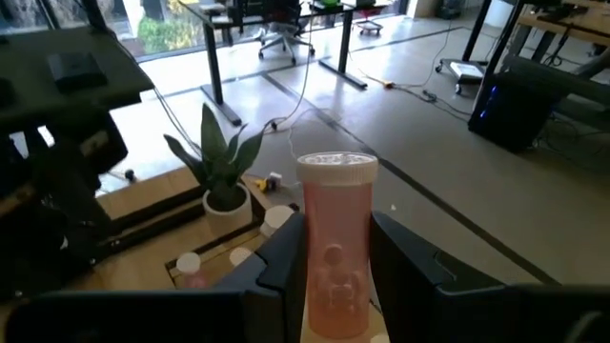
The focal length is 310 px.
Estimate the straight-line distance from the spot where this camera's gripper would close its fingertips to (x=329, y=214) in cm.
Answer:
1.7

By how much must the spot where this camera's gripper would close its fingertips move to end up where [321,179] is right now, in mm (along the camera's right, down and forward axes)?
(-7, -16, -17)

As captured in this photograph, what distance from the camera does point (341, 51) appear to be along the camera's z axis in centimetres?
329.8

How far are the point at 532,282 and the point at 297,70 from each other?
2806mm

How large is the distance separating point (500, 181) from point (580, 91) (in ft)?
2.990

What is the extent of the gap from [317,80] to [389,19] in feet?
8.596

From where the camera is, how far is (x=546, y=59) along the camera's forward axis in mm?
2721

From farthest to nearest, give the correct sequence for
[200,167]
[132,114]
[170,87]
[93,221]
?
[170,87], [132,114], [200,167], [93,221]

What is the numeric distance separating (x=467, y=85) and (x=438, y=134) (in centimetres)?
108.8

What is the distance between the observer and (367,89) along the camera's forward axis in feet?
10.316

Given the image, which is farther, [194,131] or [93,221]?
[194,131]

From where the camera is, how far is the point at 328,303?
0.099m

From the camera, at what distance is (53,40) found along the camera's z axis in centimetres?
101.0

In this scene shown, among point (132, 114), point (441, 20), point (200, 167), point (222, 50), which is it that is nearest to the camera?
point (200, 167)

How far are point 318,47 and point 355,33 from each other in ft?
2.904

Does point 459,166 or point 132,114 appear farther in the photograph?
point 132,114

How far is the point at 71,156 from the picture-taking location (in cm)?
23.1

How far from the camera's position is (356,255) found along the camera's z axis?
3.82 inches

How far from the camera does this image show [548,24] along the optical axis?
224.4cm

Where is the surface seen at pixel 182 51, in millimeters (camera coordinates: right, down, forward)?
(-1483, -1381, 3538)

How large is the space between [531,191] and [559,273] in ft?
2.169

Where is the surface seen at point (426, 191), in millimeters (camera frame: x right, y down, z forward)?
(764, 134, 2044)

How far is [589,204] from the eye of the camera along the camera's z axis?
2.044 metres

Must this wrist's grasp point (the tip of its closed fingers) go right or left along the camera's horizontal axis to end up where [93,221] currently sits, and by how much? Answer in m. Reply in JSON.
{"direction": "left", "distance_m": 0.162}

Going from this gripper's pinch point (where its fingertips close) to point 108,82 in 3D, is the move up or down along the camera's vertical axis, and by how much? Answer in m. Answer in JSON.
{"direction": "up", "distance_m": 0.262}

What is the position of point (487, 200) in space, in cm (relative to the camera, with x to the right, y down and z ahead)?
(115.6, 18.9, 201.3)

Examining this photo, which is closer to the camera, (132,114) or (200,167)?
(200,167)
